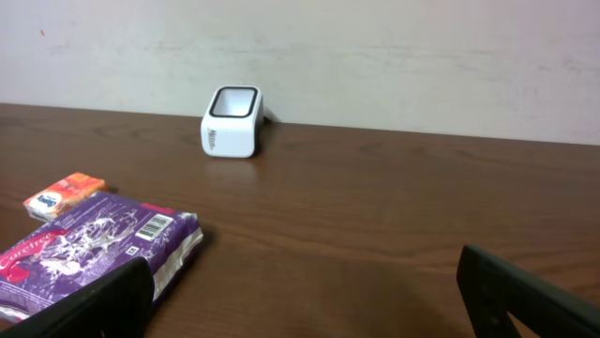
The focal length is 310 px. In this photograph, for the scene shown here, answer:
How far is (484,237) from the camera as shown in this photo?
13.32 inches

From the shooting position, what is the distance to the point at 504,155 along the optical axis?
0.501 m

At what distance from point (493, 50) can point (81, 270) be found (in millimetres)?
613

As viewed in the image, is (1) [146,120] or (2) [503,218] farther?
(1) [146,120]

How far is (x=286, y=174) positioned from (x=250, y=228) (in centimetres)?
12.5

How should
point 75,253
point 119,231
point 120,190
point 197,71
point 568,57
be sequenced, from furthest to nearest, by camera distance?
point 197,71 → point 568,57 → point 120,190 → point 119,231 → point 75,253

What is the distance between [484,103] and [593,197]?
21.2cm

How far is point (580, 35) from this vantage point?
0.459 metres

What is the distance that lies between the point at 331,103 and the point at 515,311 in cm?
53.8

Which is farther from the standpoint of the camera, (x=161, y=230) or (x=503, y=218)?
(x=503, y=218)

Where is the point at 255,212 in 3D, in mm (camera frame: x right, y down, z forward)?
(-52, 56, 381)

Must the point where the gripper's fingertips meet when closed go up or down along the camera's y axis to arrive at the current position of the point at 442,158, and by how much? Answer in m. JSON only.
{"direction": "up", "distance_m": 0.050}

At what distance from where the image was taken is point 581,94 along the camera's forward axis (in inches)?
19.62

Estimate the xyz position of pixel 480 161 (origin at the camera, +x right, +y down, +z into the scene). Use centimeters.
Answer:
(29.5, -1.1, 48.6)

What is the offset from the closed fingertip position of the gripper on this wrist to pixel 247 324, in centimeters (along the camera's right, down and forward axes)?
(-4.2, 9.7, 16.1)

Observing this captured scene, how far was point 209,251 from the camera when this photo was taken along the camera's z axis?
1.072 feet

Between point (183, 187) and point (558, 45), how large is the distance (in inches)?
24.05

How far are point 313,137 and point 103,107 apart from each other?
1.629 ft

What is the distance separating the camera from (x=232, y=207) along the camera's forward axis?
0.392m

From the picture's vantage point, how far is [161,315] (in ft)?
0.860

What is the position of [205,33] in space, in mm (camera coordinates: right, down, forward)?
(-171, -250, 565)

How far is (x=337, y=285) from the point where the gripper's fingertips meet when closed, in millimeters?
211

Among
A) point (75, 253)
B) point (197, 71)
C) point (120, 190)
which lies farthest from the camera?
point (197, 71)

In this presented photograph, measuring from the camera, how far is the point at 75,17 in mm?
597

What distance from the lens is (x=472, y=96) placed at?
0.530 m

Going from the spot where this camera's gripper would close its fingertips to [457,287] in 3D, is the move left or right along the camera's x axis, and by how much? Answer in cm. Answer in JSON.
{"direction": "right", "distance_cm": 15.0}

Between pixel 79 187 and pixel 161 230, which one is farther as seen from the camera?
pixel 79 187
